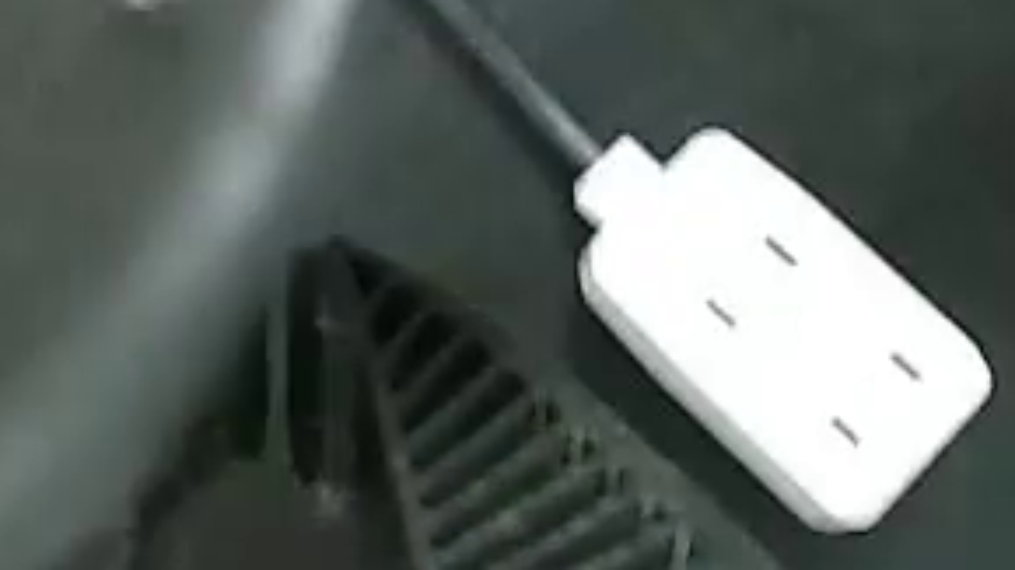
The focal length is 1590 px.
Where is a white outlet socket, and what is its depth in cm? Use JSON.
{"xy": [789, 330], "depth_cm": 21.0}
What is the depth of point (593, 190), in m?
0.217
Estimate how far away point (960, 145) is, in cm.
23.6
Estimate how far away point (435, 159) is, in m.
0.230
